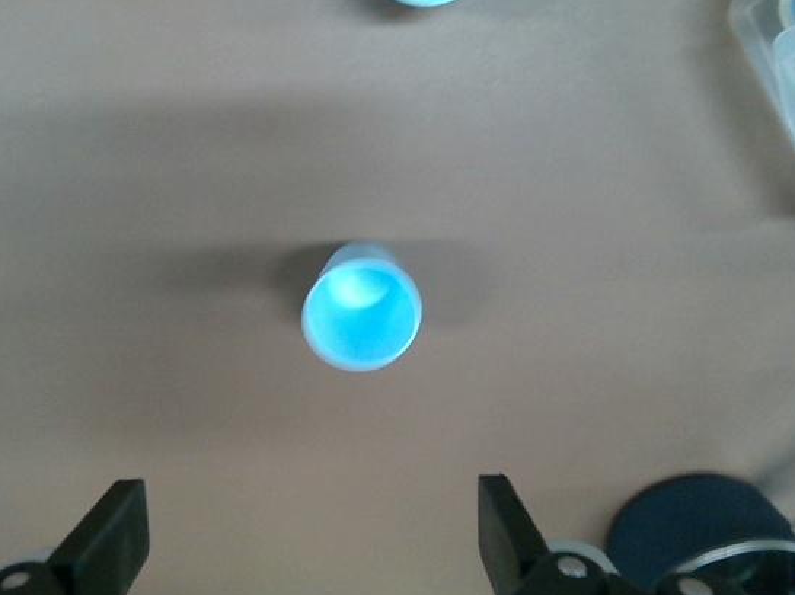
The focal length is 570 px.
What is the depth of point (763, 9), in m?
0.345
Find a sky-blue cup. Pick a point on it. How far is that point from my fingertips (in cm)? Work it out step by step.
Where the fingertips would meet: at (314, 483), depth ≈ 16.4 cm
Sky-blue cup: at (363, 309), depth ≈ 45.0 cm
Ahead = object depth - fingertip depth = 45.0 - 16.4 = 28.6 cm
Right of the fingertips ≈ 2.0 cm
Down from the fingertips ≈ -3.6 cm
Total distance = sqrt(ahead^2 + right^2 + down^2) = sqrt(28.6^2 + 2.0^2 + (-3.6)^2) = 28.9 cm
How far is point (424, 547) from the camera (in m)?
0.541
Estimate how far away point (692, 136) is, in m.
0.407
